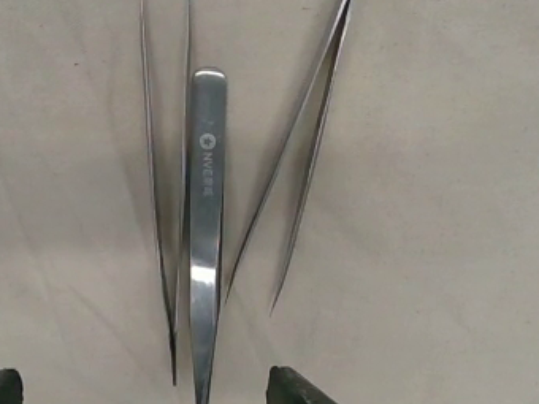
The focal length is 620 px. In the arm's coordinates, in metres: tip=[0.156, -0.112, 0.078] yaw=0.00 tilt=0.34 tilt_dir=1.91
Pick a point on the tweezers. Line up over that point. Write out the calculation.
Tweezers: at (336, 27)
Spot straight below the gripper: (175, 252)
Offset right in the image: about 0.043 m
Offset up in the image: about 0.071 m
Image right, in the arm's axes = (cos(yaw), sin(yaw)) = (cos(0.00), sin(0.00)) = (1.000, 0.000)
Image up, in the arm's axes = (-sin(yaw), cos(yaw)) = (0.000, 1.000)
Move = offset right * image right + offset up * image up = 0.043 * (1.000, 0.000) + 0.071 * (0.000, 1.000) = (0.043, 0.071) m
Goal = tip + move = (0.156, -0.112) + (0.043, 0.071) = (0.199, -0.041) m
Distance to move = sqrt(0.043^2 + 0.071^2) = 0.083 m
Lined up before moving (within 0.02 m)? 0.083 >= 0.02, so no
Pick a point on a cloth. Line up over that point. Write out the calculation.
Cloth: at (481, 292)
Spot straight below the gripper: (175, 252)
Offset right in the image: about 0.101 m
Offset up in the image: about -0.009 m
Image right, in the arm's axes = (cos(yaw), sin(yaw)) = (cos(0.00), sin(0.00)) = (1.000, 0.000)
Image up, in the arm's axes = (-sin(yaw), cos(yaw)) = (0.000, 1.000)
Move = offset right * image right + offset up * image up = 0.101 * (1.000, 0.000) + (-0.009) * (0.000, 1.000) = (0.101, -0.009) m
Goal = tip + move = (0.156, -0.112) + (0.101, -0.009) = (0.257, -0.121) m
Distance to move = sqrt(0.101^2 + (-0.009)^2) = 0.101 m
Lined up before moving (within 0.02 m)? 0.101 >= 0.02, so no
